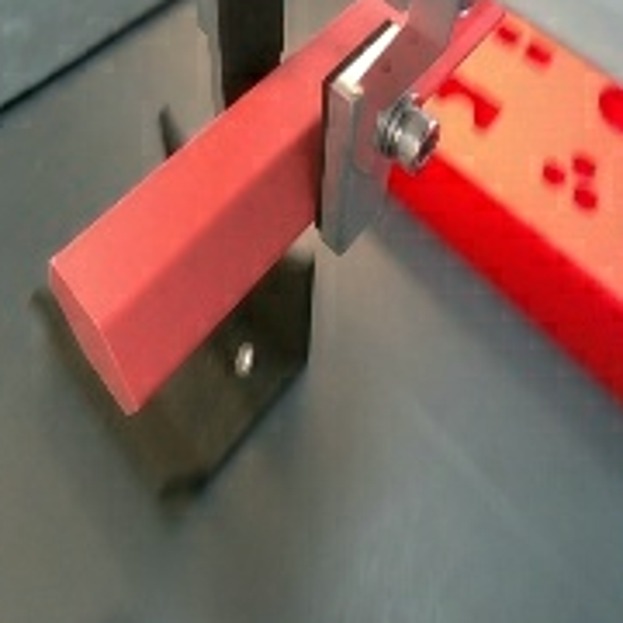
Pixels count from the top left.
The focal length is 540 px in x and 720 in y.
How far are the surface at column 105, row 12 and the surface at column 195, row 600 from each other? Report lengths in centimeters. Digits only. 36.5
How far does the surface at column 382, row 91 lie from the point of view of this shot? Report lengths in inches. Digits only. 5.0
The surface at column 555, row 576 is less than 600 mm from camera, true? yes
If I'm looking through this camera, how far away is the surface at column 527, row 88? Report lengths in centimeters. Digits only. 36.2
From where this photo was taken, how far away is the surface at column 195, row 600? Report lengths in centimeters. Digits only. 26.5
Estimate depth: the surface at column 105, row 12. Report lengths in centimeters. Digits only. 43.9
